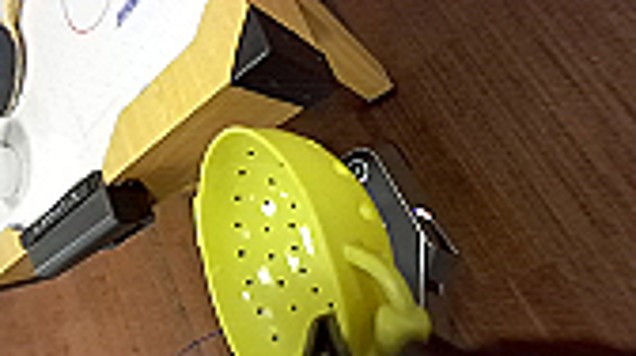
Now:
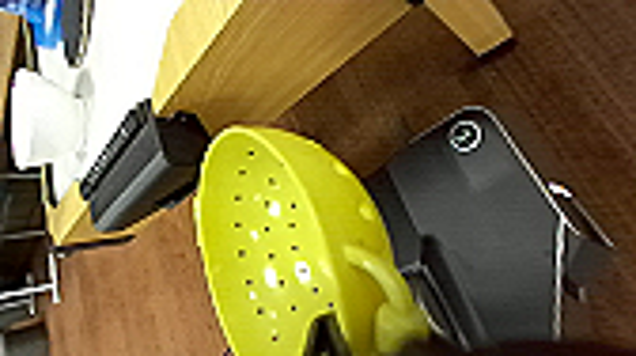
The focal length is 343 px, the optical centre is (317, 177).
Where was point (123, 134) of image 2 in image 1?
[72, 197]
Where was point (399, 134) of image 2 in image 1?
hidden
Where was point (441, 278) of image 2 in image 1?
hidden
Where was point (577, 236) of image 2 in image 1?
[430, 248]
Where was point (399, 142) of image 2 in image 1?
hidden
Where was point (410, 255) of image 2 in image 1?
hidden
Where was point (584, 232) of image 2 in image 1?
[436, 245]
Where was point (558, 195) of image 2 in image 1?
[421, 217]
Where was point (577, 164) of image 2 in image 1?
[440, 187]
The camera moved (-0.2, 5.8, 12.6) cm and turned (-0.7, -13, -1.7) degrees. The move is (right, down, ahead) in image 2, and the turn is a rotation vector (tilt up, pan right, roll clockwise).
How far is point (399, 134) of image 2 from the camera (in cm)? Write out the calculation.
Same point in image 1: hidden, so can't triangulate
Depth by eye ≈ 100.1 cm
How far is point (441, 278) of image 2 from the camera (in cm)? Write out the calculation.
Same point in image 1: hidden, so can't triangulate
Depth by eye ≈ 61.4 cm
